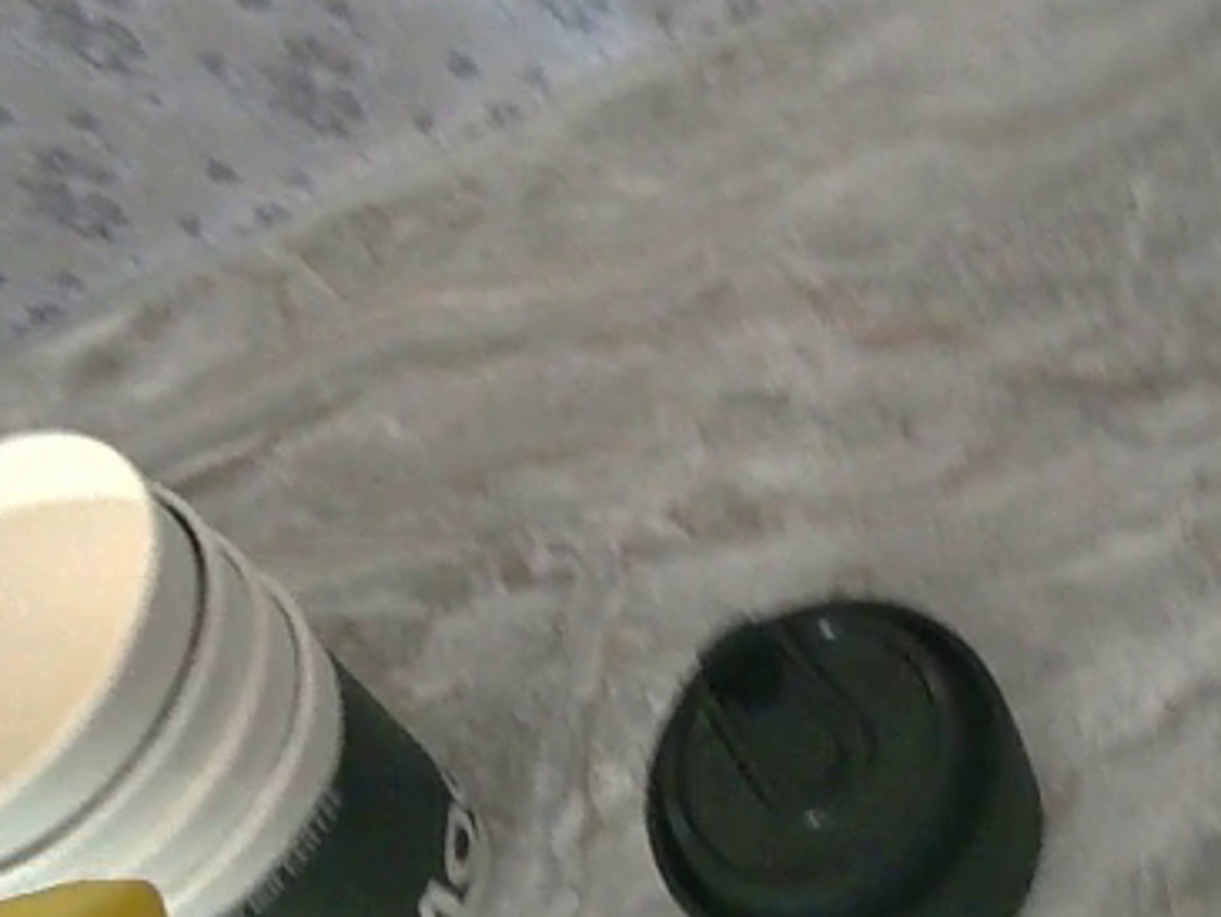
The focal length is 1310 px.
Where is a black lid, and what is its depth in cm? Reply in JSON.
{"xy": [844, 804], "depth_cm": 28.4}
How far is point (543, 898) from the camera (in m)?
0.351
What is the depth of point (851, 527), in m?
0.391
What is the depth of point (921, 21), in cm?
51.6
